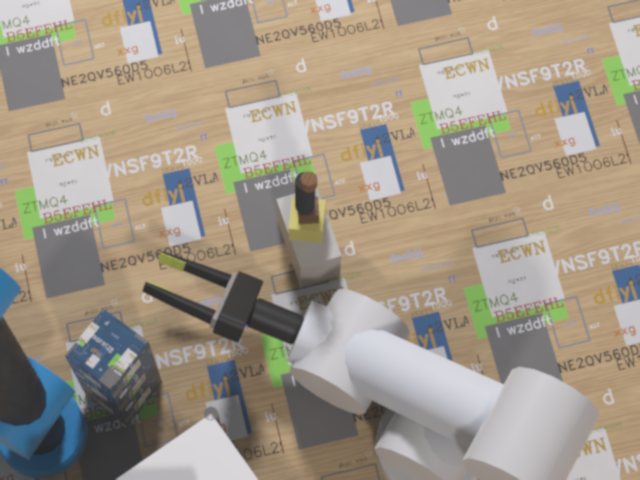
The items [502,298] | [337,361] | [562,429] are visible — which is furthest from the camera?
[502,298]

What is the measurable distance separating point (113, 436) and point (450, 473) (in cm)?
45.1

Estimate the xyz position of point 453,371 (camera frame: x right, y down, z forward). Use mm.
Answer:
(156, 153, 1916)

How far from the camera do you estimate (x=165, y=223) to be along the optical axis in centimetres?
222.1

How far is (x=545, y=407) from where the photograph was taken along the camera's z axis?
179.0 centimetres

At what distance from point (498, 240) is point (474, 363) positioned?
0.575ft

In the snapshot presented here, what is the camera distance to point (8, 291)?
1.554 m

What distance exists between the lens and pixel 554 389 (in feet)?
5.895

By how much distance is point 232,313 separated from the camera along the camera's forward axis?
6.704ft

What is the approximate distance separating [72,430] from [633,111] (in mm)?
880

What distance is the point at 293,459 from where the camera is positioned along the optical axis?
2.117m

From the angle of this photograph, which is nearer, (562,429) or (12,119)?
(562,429)

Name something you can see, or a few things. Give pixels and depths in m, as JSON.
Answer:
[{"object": "cylinder", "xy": [303, 198], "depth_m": 2.004}]

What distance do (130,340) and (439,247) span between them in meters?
0.476

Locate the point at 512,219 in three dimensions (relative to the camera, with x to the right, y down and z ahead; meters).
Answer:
(0.261, -0.028, 2.227)

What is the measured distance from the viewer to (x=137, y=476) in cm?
184.7

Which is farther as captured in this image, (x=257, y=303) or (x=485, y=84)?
(x=485, y=84)

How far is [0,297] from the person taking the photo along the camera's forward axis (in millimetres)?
1547
